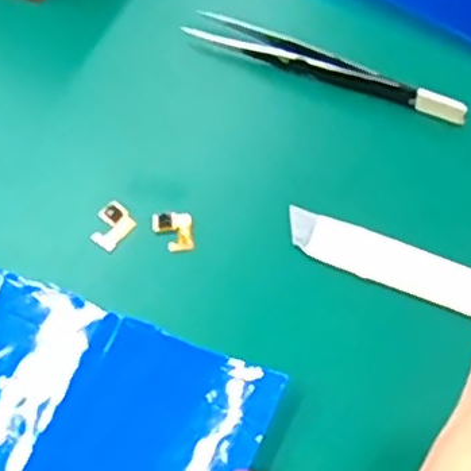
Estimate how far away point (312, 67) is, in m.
0.333
